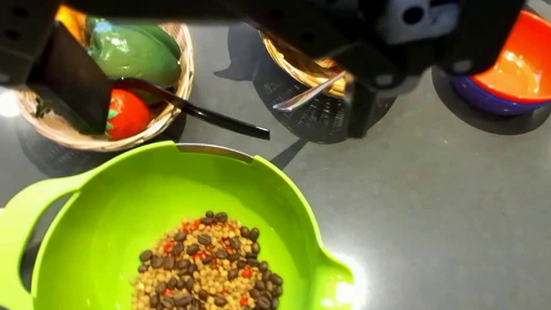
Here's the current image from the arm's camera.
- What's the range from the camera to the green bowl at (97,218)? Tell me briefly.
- Depth: 343 millimeters.
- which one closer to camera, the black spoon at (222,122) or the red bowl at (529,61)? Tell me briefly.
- That's the black spoon.
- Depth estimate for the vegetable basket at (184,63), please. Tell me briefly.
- Roughly 419 millimeters from the viewpoint.
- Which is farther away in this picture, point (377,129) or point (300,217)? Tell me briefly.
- That would be point (377,129).
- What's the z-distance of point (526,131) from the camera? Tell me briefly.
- About 470 millimeters.
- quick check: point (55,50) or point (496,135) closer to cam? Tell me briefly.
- Point (55,50).
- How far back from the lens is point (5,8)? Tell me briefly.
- 88 millimeters from the camera.
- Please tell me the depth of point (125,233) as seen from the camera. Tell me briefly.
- 367 millimeters.
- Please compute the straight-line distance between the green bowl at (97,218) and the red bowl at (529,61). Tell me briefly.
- Best guess: 481 millimeters.
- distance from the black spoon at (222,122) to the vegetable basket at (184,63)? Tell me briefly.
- I get 76 millimeters.
